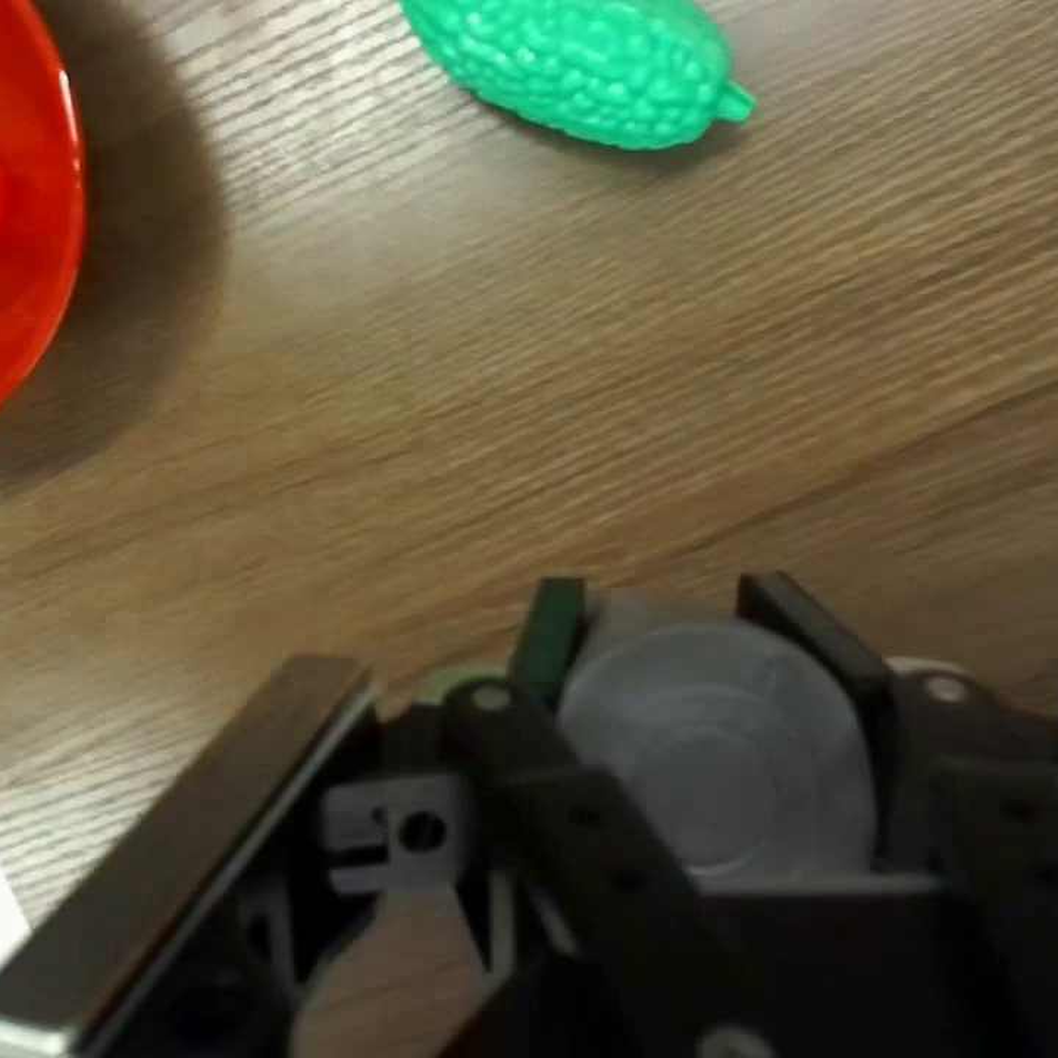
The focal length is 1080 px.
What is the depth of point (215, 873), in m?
0.094
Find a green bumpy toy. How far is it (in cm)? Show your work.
Position in the image: (609, 68)
Endpoints: (448, 74), (729, 74)
Span in pixels = 729 - 448 = 281 px
Physical span: about 7.4 cm
Depth = focal length * physical span / span in pixels = 1080 * 7.4 / 281 = 28.4 cm
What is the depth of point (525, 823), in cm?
10.0
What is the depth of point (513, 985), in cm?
8.8
